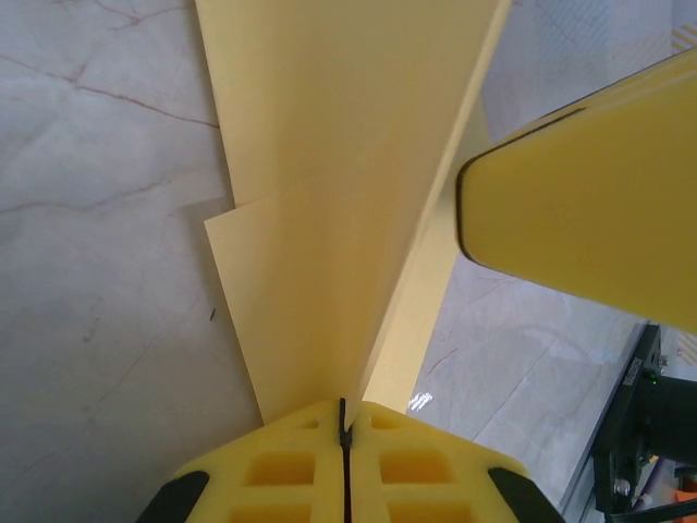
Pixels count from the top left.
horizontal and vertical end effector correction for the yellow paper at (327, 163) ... 0.4 cm to the left, 5.1 cm up
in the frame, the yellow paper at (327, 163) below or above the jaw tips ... above
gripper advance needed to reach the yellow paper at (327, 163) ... 2.4 cm
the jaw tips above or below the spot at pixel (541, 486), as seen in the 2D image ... above
